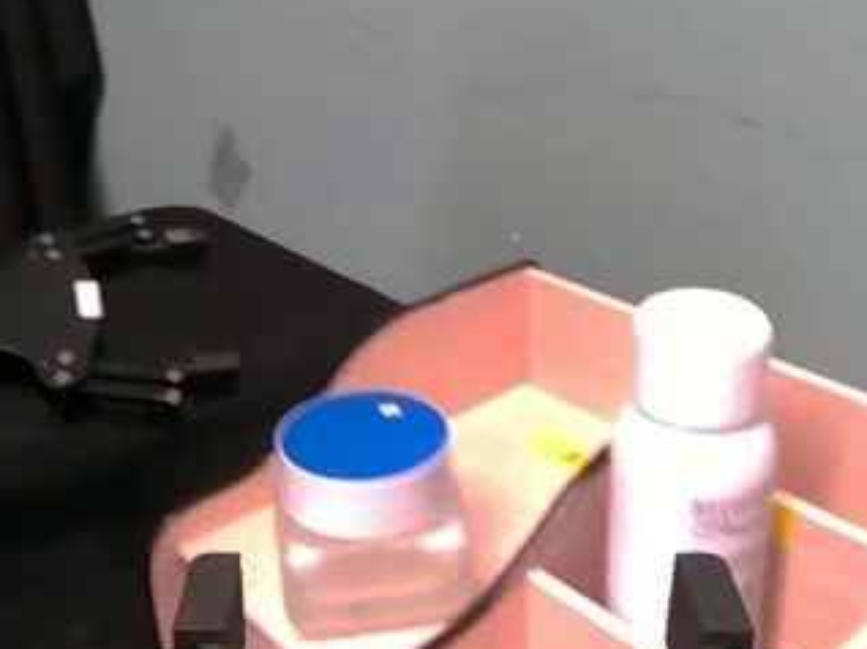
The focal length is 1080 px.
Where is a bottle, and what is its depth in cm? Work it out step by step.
Pixel: (696, 451)
Opposite edges: (611, 461), (775, 468)
Size in the image = √((775 - 611)² + (468 - 461)²) = 164 px
True size ≈ 4.2 cm
Depth = focal length × true size / size in the image = 1080 × 4.2 / 164 = 27.7 cm
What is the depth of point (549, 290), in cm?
44.1
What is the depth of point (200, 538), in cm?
37.2
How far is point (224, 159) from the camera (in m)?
0.900
